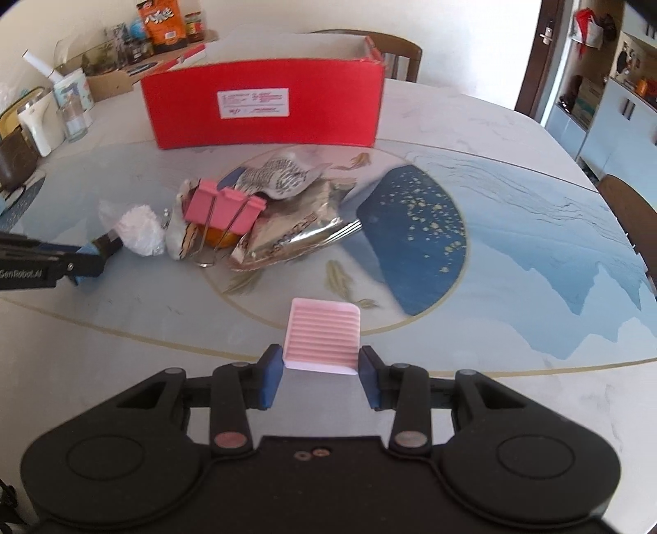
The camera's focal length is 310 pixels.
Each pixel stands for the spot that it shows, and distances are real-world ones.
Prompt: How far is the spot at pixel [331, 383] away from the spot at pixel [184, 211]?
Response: approx. 6.0 inches

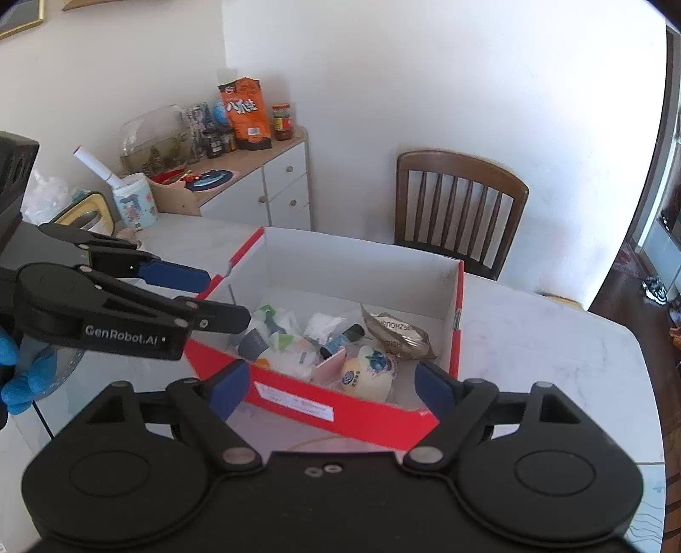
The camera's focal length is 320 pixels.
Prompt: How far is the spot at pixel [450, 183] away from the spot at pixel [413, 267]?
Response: approx. 29.8 inches

